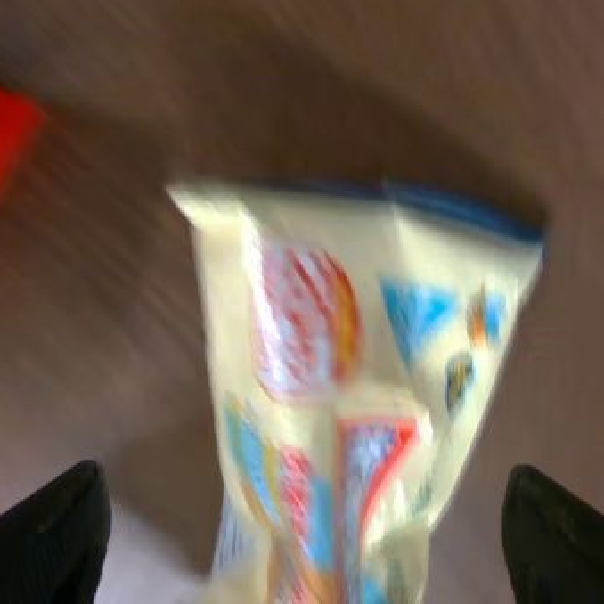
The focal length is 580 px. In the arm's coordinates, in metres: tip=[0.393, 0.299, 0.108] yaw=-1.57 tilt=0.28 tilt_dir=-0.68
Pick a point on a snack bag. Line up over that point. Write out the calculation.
Snack bag: pixel (366, 284)
Where the gripper would land: (247, 312)
Offset right in the picture ~ 0.032 m
Offset up in the picture ~ 0.017 m
Picture right, in the arm's axes = (cos(yaw), sin(yaw)) = (cos(-1.57), sin(-1.57)) = (0.001, -1.000)
Picture up, in the arm's axes = (-sin(yaw), cos(yaw)) = (1.000, 0.001)
Move = offset right * picture right + offset up * picture up = 0.032 * (0.001, -1.000) + 0.017 * (1.000, 0.001) = (0.017, -0.032) m
Goal = tip + move = (0.393, 0.299) + (0.017, -0.032) = (0.410, 0.267) m
Length of the move = sqrt(0.017**2 + (-0.032)**2) = 0.036 m
Lined up to begin with (within 0.02 m)? 0.036 >= 0.02, so no
